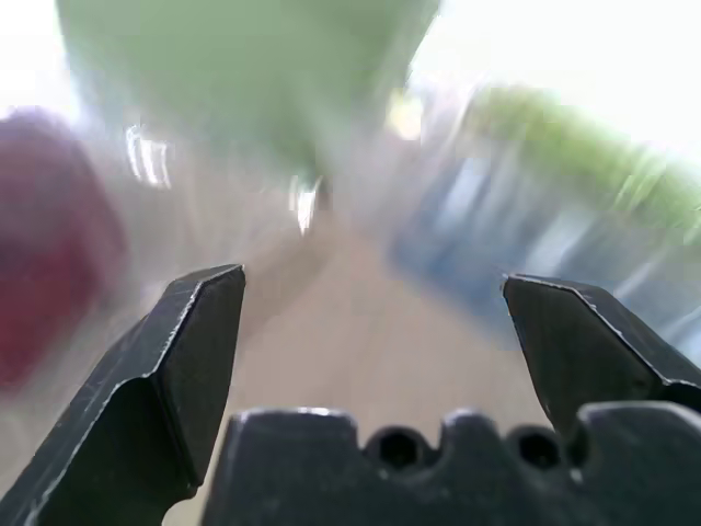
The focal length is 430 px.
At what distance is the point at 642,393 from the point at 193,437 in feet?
0.214

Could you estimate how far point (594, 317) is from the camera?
70 mm

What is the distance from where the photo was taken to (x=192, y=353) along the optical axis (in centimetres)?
6.6

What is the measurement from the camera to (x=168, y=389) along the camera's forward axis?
0.058 meters

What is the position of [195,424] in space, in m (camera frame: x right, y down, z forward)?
(-0.023, 0.025, 0.066)

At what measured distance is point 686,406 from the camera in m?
0.057

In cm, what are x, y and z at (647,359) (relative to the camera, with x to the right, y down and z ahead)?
(4.3, 1.4, 6.0)

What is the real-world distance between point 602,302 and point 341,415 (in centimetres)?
4.9

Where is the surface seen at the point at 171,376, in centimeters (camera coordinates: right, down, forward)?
(-2.4, 1.6, 6.0)

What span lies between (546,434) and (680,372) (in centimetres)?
2.3

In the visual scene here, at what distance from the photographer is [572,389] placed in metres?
0.075

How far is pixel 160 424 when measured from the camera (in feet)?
0.198

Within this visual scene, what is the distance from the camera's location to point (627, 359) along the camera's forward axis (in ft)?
0.207

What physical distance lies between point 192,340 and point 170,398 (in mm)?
10

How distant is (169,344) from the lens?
0.062m

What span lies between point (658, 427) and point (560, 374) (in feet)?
0.101

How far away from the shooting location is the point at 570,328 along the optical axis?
7.6cm
